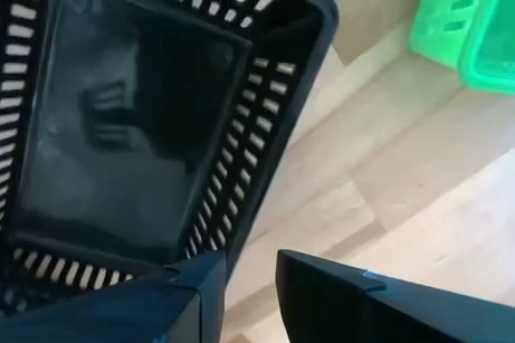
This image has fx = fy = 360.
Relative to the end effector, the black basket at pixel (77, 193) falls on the left.
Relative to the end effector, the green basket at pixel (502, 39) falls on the right.
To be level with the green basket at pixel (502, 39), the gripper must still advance 7.6 cm.
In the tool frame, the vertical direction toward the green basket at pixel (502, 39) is up.
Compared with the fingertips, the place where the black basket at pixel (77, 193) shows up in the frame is higher.
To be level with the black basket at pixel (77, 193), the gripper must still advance 6.1 cm.
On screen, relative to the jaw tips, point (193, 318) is lower.
